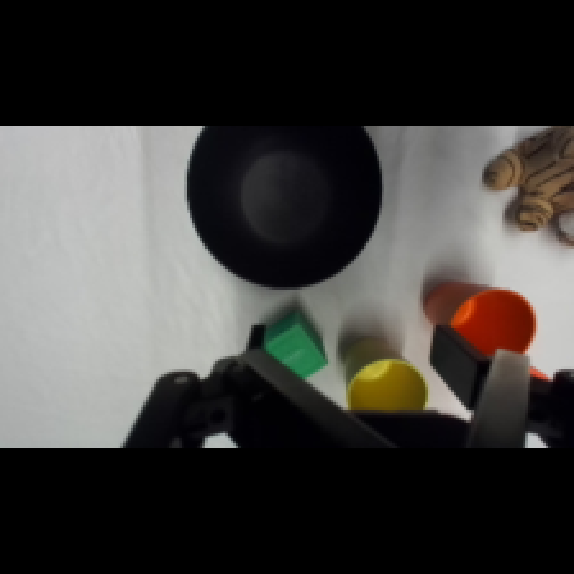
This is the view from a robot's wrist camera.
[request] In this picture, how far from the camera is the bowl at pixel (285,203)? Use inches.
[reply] 13.2
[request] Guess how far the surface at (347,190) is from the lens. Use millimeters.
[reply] 317
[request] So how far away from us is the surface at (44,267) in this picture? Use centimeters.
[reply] 35.7
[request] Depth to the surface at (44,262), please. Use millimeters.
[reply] 356
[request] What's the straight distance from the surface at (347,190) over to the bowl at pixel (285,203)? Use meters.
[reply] 0.066
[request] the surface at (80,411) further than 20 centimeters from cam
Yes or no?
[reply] yes
